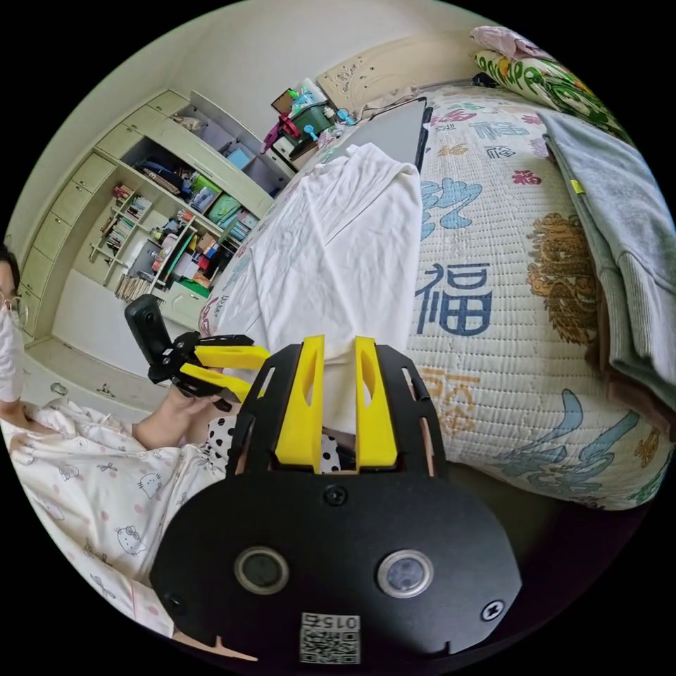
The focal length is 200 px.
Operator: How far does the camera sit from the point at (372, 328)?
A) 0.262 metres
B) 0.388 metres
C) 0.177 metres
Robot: A) 0.262 metres
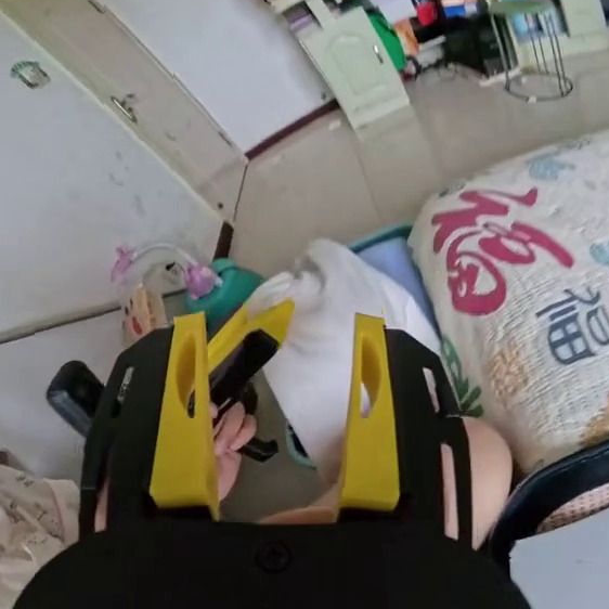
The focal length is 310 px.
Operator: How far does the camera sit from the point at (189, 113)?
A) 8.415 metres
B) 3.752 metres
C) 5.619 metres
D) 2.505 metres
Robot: D) 2.505 metres
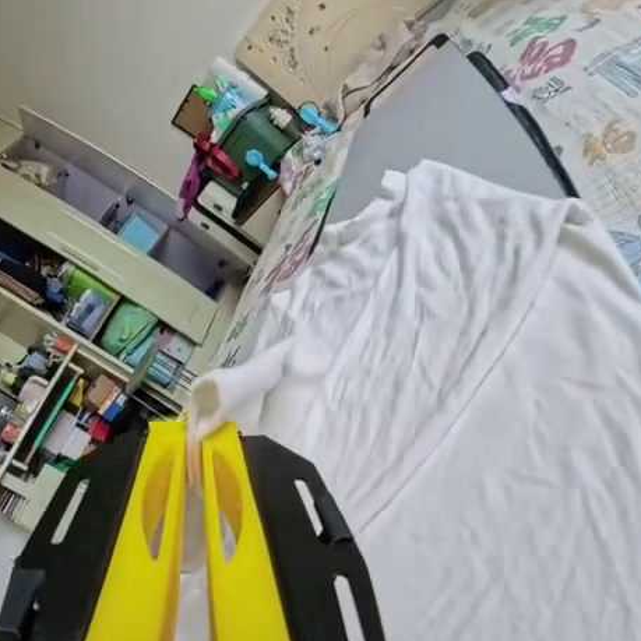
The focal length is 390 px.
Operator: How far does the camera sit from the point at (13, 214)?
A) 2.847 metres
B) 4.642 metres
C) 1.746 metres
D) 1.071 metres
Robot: A) 2.847 metres
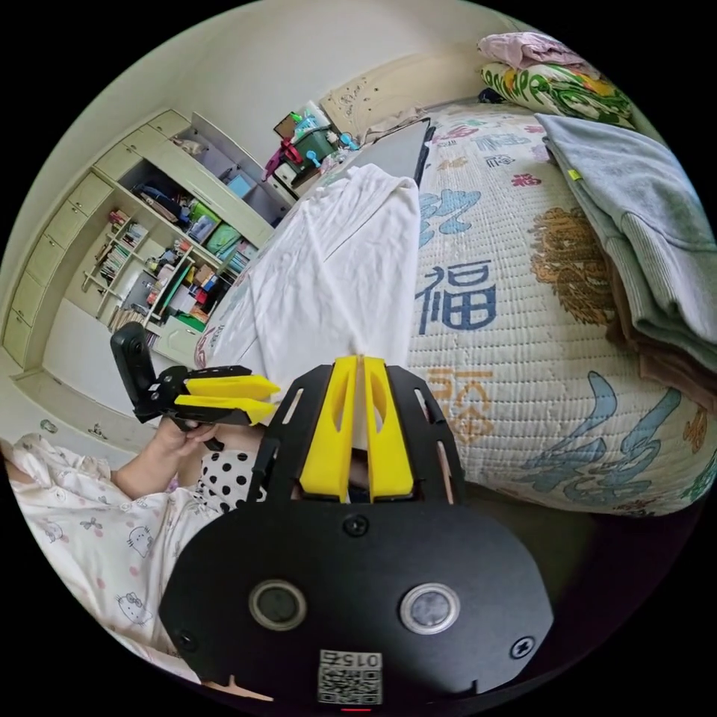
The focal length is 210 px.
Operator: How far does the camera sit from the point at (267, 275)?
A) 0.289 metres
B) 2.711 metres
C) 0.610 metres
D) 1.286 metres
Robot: C) 0.610 metres
